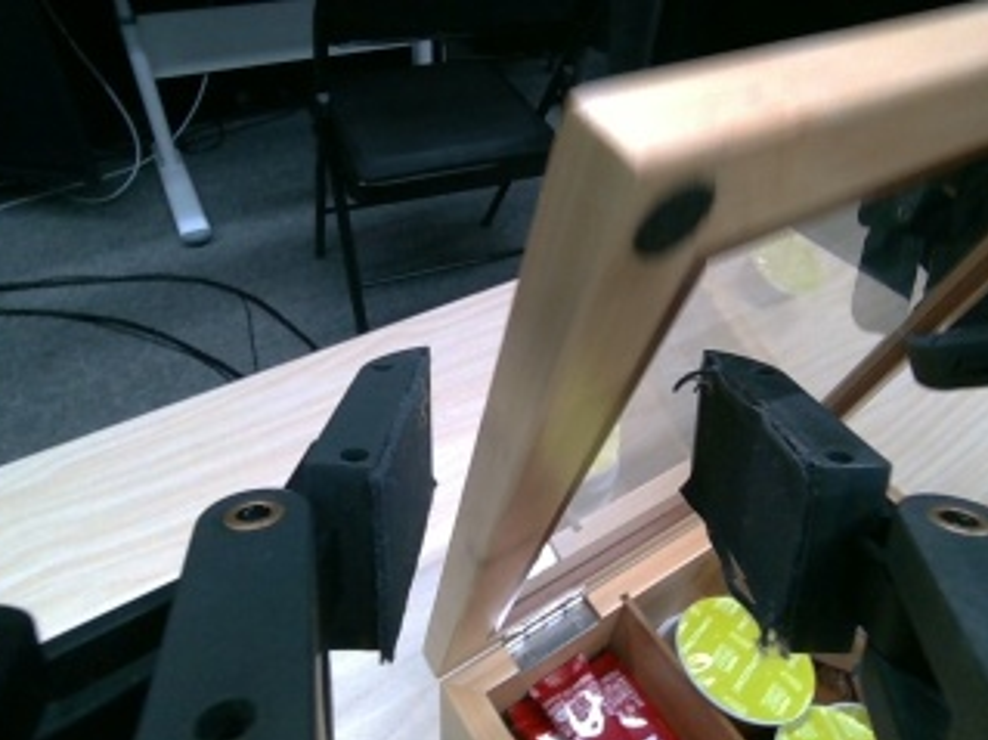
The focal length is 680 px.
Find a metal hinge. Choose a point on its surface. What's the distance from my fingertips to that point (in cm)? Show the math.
Where the fingertips would meet: pixel (568, 416), depth ≈ 11.4 cm
Metal hinge: pixel (546, 633), depth ≈ 25.9 cm
Ahead = object depth - fingertip depth = 25.9 - 11.4 = 14.5 cm
Right of the fingertips ≈ 0.4 cm
Down from the fingertips ≈ 9.3 cm
Straight-line distance = sqrt(ahead^2 + right^2 + down^2) = sqrt(14.5^2 + 0.4^2 + 9.3^2) = 17.2 cm
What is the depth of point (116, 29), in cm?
161.4
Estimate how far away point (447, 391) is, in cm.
44.8
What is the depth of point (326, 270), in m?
1.55
